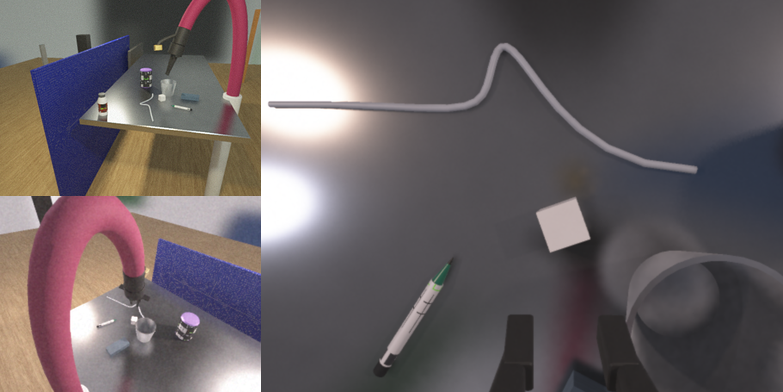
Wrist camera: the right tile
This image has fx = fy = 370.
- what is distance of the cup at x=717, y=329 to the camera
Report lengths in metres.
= 0.24
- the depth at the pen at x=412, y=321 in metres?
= 0.27
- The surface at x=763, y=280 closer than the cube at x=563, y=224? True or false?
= True
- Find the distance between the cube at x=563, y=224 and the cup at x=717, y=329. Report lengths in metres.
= 0.12
